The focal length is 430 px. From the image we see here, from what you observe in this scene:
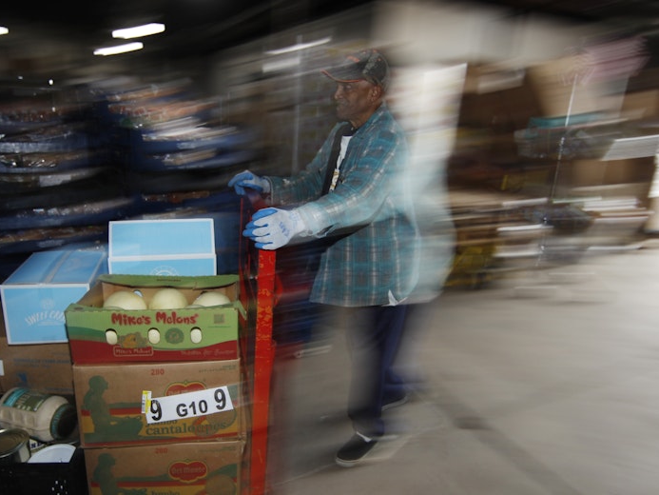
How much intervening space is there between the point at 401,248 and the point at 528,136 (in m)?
3.32

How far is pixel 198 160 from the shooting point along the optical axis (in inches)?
134

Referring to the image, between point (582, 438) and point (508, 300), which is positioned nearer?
point (582, 438)

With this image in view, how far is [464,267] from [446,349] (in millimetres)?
1180

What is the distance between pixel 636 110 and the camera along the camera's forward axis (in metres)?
5.72

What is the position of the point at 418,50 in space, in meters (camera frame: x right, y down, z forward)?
(0.92, -2.03, 4.43)

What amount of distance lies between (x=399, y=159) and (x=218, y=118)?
12.4ft

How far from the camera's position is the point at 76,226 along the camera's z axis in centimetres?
302

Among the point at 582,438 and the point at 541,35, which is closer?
the point at 582,438

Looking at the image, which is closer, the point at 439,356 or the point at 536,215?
the point at 439,356

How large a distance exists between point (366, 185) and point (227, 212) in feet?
6.11

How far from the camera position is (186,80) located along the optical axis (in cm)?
612

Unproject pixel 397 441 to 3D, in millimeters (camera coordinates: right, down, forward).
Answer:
(322, 924, 2048)

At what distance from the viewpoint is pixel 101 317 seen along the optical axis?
3.95ft

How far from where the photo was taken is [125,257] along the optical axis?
164cm

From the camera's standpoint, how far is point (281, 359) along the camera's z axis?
1525mm

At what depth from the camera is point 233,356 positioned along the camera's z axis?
129cm

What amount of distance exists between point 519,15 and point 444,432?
4846mm

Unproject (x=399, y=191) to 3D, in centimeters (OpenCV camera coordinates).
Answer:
(25, -20, 154)

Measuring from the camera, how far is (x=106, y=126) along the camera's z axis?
122 inches

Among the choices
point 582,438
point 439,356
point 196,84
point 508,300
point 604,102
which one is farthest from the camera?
point 196,84

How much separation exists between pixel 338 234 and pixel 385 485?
3.48 ft

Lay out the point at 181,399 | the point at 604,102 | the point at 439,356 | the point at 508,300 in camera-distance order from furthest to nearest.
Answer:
the point at 604,102 → the point at 508,300 → the point at 439,356 → the point at 181,399
